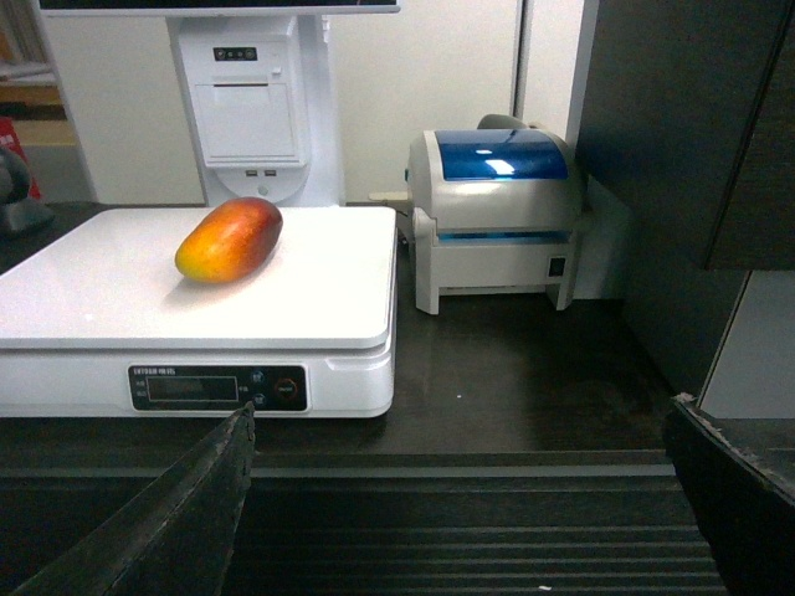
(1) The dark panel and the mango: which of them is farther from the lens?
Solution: the mango
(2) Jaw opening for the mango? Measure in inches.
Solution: 2.4 inches
